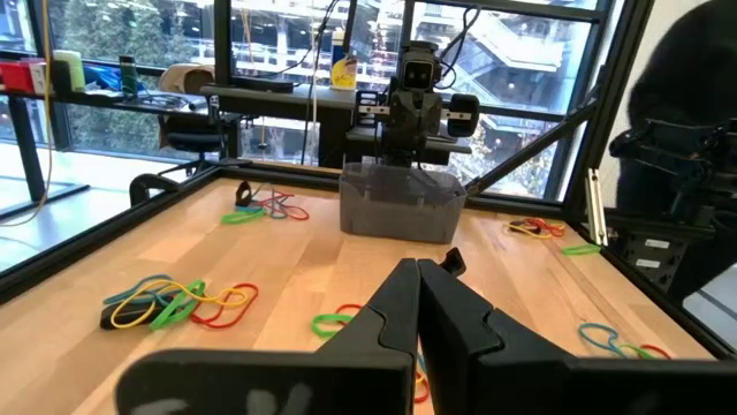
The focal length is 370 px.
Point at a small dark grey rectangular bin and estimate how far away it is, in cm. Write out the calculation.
Location: (403, 203)
Opposite edges: (340, 196), (460, 209)
Size in the image = sqrt((460 - 340)^2 + (209 - 196)^2) = 121 px
True size ≈ 18.1 cm
Depth = focal length * true size / size in the image = 370 * 18.1 / 121 = 55.3 cm
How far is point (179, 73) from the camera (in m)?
2.61
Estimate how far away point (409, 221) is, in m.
0.56
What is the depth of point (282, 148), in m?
2.70
